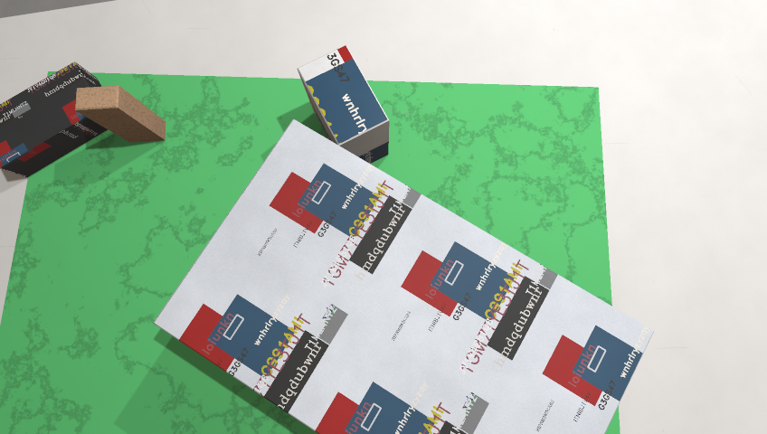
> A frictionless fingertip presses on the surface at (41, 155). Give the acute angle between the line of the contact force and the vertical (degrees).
~90°.
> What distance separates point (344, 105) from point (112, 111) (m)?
~0.159 metres.
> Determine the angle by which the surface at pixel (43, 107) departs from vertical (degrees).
~90°.
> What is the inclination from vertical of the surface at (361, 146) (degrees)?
~0°.
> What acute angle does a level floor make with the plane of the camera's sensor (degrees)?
~10°.
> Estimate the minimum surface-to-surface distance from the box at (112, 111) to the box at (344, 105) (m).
~0.121 metres.
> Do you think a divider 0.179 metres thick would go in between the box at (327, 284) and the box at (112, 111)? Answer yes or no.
No.
